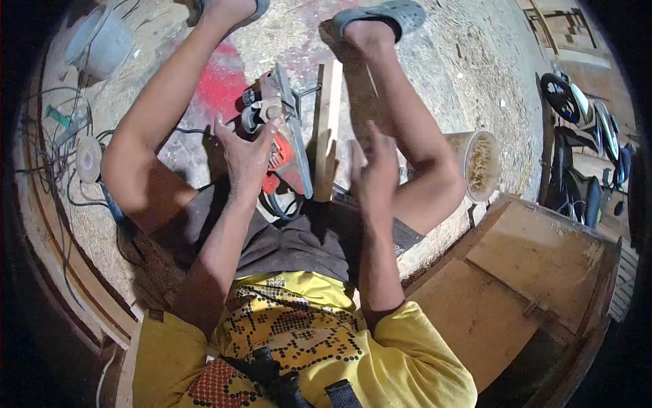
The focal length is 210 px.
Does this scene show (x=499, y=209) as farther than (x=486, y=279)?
Yes

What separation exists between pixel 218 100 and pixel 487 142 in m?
0.741

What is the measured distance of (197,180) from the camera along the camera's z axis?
0.432 metres

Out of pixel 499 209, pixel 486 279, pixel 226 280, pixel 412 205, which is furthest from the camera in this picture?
pixel 499 209

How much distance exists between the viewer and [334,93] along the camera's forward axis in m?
0.440

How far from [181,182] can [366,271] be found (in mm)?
394

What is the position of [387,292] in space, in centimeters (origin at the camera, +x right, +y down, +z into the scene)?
(11.3, 16.9, 34.6)

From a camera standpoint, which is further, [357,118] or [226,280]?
[357,118]

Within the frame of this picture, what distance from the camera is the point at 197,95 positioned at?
37.7 centimetres

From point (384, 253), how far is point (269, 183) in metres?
0.266

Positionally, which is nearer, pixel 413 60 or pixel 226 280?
pixel 226 280

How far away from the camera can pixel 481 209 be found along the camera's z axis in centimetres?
70.9

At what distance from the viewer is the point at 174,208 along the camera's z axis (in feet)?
0.948

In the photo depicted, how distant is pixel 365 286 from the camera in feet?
1.223

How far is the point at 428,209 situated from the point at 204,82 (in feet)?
1.892

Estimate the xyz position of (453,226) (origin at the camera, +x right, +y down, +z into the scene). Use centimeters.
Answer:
(50.3, 10.3, 70.5)

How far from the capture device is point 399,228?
1.318ft

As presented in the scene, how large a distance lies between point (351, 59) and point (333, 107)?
0.537 ft

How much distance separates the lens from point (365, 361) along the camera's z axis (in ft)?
0.606

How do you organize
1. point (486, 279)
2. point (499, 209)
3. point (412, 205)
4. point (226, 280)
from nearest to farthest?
1. point (226, 280)
2. point (412, 205)
3. point (486, 279)
4. point (499, 209)

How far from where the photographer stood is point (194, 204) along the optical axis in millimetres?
328

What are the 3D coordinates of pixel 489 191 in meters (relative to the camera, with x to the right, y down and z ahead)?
(0.496, -0.030, 0.490)

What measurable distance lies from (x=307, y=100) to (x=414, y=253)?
604 mm
